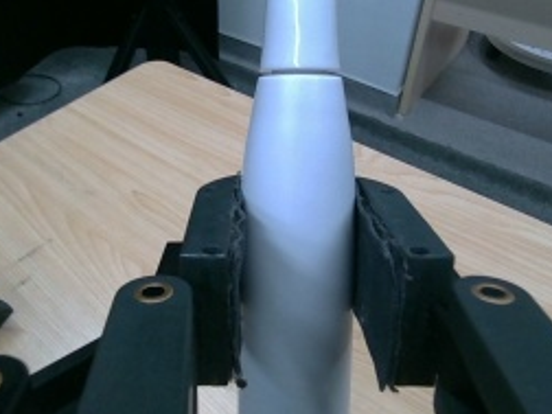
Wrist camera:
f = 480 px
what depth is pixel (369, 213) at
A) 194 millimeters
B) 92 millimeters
B
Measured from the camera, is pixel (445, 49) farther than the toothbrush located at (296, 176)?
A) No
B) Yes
B
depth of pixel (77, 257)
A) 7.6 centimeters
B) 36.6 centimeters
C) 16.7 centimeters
B
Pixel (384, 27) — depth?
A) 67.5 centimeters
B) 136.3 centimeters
B
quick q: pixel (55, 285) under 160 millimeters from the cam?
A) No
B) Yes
A
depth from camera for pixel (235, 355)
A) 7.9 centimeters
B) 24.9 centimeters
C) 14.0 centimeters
A
